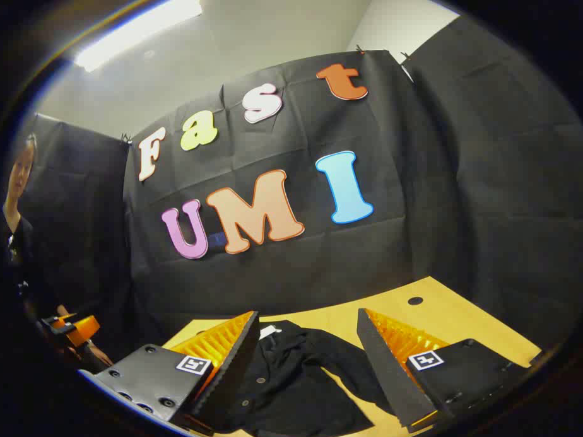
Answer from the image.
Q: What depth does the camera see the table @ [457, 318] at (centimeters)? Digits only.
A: 36.3
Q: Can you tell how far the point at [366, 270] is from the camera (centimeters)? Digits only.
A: 73.5
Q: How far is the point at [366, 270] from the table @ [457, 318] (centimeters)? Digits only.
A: 41.4
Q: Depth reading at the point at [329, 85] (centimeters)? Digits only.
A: 78.0
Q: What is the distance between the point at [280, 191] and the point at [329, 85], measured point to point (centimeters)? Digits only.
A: 63.2
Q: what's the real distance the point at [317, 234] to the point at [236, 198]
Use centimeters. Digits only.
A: 36.7
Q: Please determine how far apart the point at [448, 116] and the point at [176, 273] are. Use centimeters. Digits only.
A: 158.1
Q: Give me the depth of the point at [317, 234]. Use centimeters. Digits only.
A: 78.3
